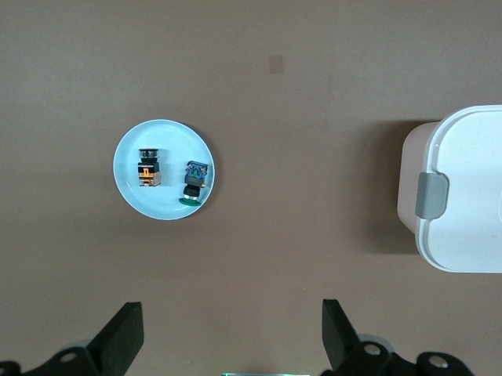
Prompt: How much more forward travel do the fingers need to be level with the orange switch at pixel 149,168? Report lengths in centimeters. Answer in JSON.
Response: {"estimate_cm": 37.4}

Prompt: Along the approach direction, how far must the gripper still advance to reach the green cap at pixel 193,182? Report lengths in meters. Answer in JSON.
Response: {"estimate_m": 0.382}

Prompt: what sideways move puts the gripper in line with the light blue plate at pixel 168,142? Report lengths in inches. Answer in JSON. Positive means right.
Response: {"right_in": -5.7}

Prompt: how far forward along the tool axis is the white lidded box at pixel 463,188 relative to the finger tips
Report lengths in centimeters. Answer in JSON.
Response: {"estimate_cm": 25.2}

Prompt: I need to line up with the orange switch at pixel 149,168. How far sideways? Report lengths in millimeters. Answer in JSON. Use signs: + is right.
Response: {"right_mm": -172}

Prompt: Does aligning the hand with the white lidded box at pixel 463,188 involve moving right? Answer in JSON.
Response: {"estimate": true}

